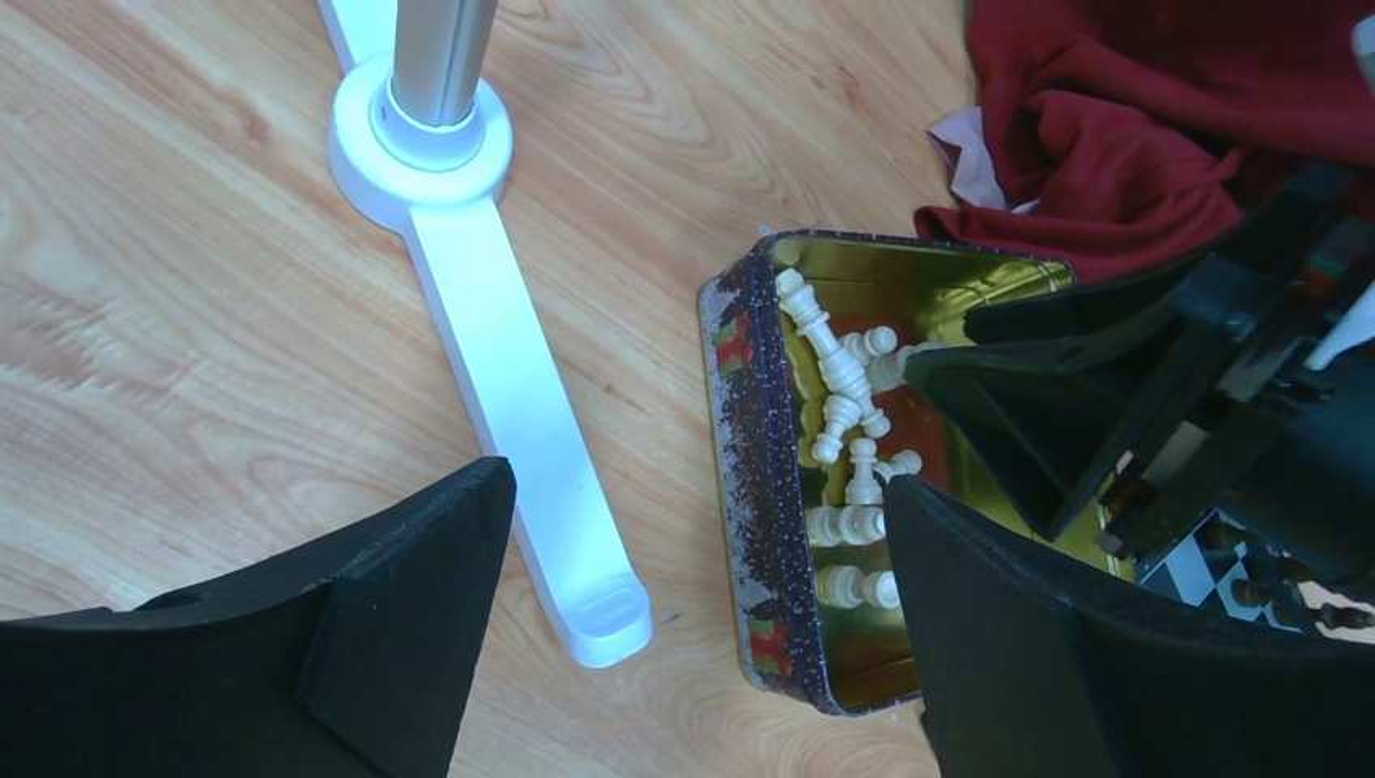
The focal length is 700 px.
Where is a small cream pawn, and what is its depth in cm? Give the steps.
Position in the image: (861, 490)
Edges: (863, 438), (863, 504)
Apparent size = 504 - 438 = 66 px
True size: about 2.7 cm
Distance from the camera = focal length * true size / apparent size = 700 * 2.7 / 66 = 28.6 cm
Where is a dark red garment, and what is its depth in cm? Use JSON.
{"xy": [1161, 104], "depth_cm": 33.0}
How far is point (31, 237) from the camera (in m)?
0.201
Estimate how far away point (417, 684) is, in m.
0.102
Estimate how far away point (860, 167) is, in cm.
35.2
